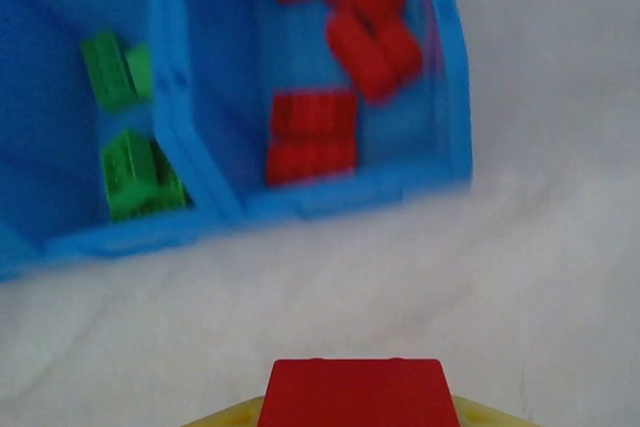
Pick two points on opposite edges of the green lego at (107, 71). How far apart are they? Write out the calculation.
Physical size ≈ 6.7 cm
Edges: (96, 37), (121, 111)
Size in pixels = √((121 − 96)² + (111 − 37)²) = 78 px
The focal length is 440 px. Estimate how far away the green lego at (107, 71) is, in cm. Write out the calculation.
Distance from the camera = focal length × physical size ÷ size in pixels = 440 × 6.7 ÷ 78 = 37.8 cm
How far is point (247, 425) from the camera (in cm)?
7.7
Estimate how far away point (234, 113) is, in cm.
28.2
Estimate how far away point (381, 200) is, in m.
0.28
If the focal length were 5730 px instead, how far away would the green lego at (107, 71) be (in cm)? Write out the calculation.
Distance from the camera = focal length × physical size ÷ size in pixels = 5730 × 6.7 ÷ 78 = 492.2 cm
